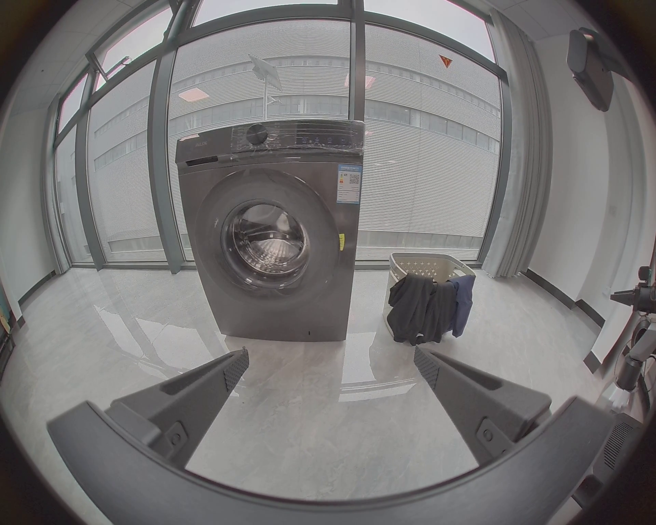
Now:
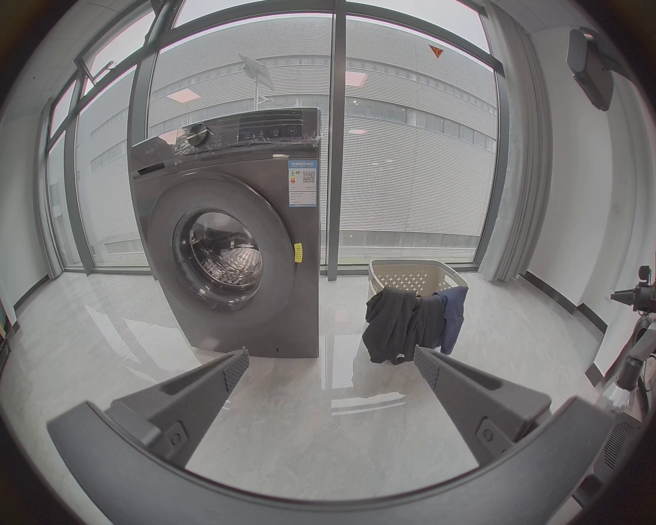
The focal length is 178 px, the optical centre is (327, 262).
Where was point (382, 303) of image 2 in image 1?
[405, 287]
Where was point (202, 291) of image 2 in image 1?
[245, 278]
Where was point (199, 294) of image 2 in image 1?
[242, 280]
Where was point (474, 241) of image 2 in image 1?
[477, 242]
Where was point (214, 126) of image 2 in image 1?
[272, 128]
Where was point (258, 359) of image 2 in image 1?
[289, 344]
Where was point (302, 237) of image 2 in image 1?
[344, 229]
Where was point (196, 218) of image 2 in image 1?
[246, 210]
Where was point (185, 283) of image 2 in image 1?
[229, 271]
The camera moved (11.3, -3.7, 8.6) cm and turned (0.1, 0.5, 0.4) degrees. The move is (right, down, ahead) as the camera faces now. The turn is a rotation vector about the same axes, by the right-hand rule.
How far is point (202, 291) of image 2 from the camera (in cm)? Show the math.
Same point in image 1: (245, 278)
Lens distortion: too large to triangulate
Estimated depth: about 51.0 cm
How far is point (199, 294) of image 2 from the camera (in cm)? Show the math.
Same point in image 1: (242, 280)
Lens distortion: too large to triangulate
Estimated depth: about 50.3 cm
